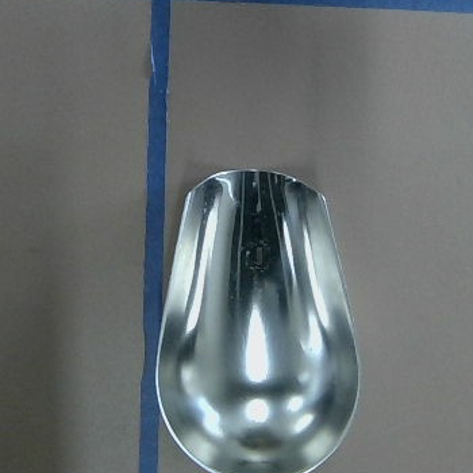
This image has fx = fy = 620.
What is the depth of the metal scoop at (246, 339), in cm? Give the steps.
True span ≈ 10.0 cm
Opposite edges: (160, 339), (353, 339)
Span in the image = 353 - 160 = 193 px
Distance = focal length × true span / span in the image = 620 × 10.0 / 193 = 32.1 cm
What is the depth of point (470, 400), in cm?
35.0
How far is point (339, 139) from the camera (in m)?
0.34
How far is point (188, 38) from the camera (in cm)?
33.3
